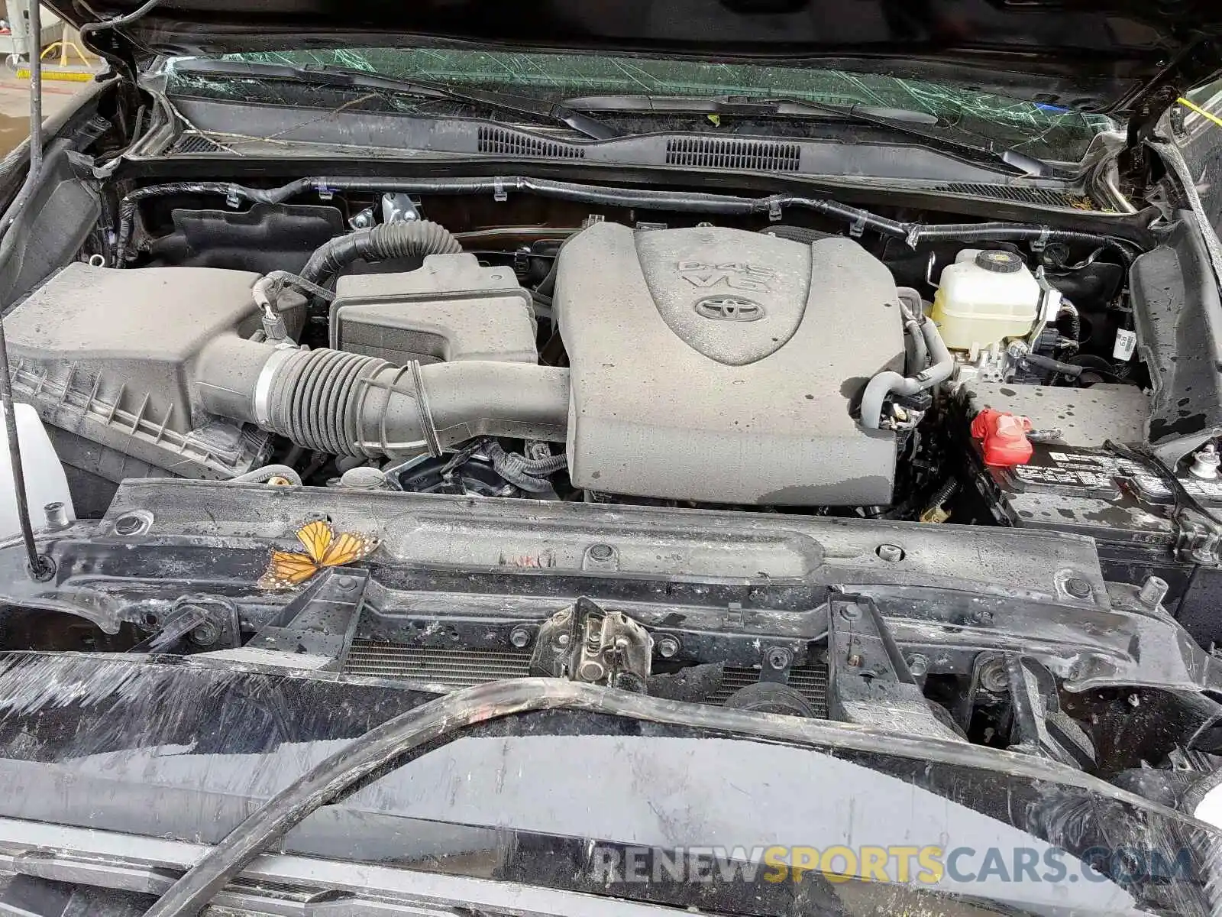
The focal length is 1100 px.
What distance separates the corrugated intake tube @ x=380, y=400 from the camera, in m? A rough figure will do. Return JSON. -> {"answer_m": 1.2}
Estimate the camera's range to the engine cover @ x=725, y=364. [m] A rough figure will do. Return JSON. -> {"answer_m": 1.2}
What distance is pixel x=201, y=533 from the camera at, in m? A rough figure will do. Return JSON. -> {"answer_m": 1.1}
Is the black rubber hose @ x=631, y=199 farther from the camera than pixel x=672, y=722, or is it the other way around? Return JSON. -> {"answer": "black rubber hose @ x=631, y=199"}
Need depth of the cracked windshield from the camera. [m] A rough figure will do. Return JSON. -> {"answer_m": 1.7}
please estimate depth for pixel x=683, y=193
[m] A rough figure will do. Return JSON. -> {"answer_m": 1.6}
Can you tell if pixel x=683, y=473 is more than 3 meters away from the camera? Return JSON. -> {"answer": false}
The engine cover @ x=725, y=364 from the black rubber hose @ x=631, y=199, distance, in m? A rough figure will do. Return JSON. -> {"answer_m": 0.4}
